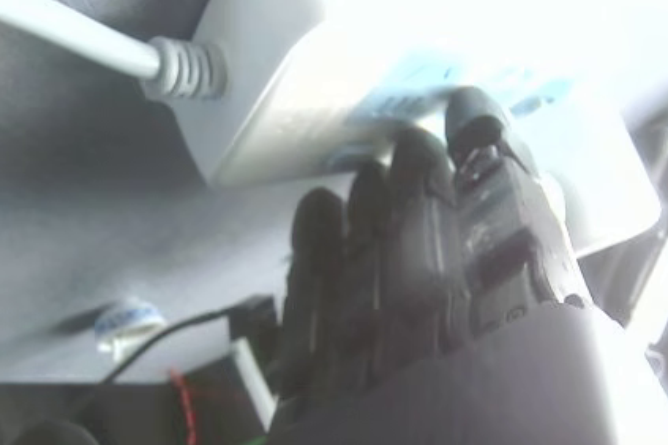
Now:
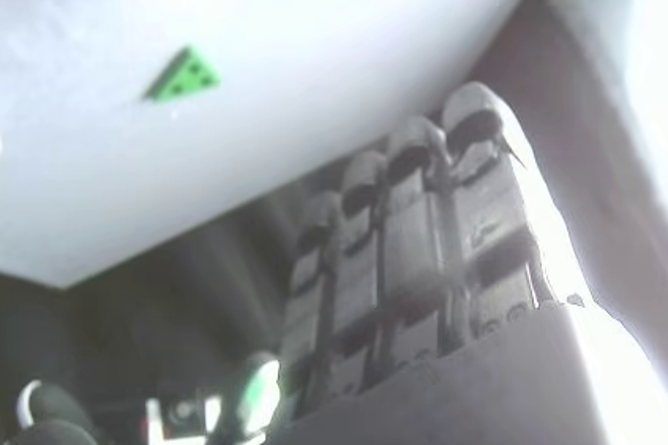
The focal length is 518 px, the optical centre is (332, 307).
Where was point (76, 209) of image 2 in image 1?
[197, 333]
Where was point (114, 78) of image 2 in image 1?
[265, 254]
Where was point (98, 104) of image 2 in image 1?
[245, 271]
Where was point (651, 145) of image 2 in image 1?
out of view
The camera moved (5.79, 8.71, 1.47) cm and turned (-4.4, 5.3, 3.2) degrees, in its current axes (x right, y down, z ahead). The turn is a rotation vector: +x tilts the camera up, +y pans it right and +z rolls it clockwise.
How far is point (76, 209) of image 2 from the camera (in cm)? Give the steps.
Match in image 1: (197, 333)
Lens distortion: small
With the camera's turn undone = (197, 333) rotated by (4.4, -5.3, -3.2) degrees = (145, 302)
Disparity in y = 302 - 209 = 93 px
Pixels from centre = 302 - 307 = -5 px
Depth = (focal length * move down - pixels from centre * move ahead) / disparity = (518 * 8.71 - (-5) * 1.47) / 93 = (4511.78 - (-7.35)) / 93 = 4519.13 / 93 = 48.6 cm
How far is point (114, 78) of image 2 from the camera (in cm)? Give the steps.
Match in image 1: (265, 254)
Lens distortion: small
With the camera's turn undone = (265, 254) rotated by (4.4, -5.3, -3.2) degrees = (210, 217)
Disparity in y = 217 - 78 = 139 px
Pixels from centre = 217 - 307 = -90 px
Depth = (focal length * move down - pixels from centre * move ahead) / disparity = (518 * 8.71 - (-90) * 1.47) / 139 = (4511.78 - (-132.3)) / 139 = 4644.08 / 139 = 33.4 cm
